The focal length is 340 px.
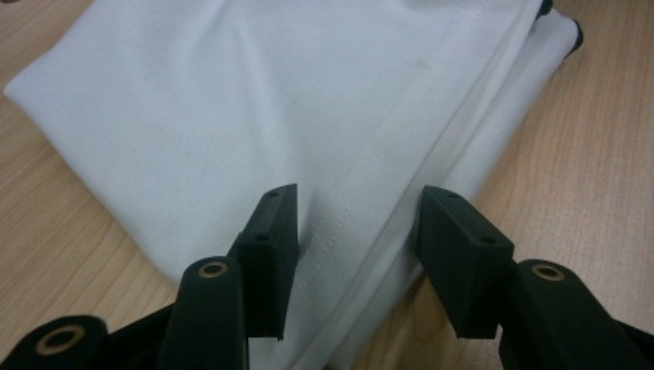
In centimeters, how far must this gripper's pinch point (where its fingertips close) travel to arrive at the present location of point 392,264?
2.8

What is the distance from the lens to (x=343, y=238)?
8.8 cm

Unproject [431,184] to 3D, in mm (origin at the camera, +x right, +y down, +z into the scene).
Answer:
(30, 0, 97)

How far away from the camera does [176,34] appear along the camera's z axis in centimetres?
14.0

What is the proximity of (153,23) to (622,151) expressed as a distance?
0.622 ft

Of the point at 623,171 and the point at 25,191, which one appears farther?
the point at 25,191

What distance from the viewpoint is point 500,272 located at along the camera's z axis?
6.5cm

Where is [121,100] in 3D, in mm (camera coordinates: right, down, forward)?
(-77, -31, 124)

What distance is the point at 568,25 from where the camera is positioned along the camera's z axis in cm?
11.3

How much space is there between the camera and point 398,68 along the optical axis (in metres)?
0.11

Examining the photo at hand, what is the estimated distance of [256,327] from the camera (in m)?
0.07

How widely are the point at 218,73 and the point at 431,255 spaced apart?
3.83 inches

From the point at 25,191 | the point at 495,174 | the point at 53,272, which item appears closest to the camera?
the point at 495,174

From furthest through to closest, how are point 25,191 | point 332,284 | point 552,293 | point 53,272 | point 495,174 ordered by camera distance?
point 25,191
point 53,272
point 495,174
point 332,284
point 552,293

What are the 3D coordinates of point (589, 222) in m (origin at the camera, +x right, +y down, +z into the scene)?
(0.082, 0.012, 0.104)

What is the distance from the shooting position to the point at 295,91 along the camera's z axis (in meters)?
0.11

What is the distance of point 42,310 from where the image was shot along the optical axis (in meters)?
0.12

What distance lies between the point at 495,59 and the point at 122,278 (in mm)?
150

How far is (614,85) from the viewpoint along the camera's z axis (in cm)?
12.7

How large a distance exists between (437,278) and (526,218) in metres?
0.05

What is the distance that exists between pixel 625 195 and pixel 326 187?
9.6 cm

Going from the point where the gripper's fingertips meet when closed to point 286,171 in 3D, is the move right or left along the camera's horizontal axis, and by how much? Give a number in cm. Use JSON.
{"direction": "left", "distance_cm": 2.2}

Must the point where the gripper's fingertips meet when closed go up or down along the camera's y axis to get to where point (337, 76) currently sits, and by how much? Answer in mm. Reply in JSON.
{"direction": "up", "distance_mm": 44}

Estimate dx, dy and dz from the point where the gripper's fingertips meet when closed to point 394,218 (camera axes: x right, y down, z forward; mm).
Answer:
(9, 1, -22)

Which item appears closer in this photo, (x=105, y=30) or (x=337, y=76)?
(x=337, y=76)

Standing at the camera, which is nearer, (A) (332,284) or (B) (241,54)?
(A) (332,284)

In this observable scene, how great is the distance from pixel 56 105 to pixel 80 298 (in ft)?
0.24
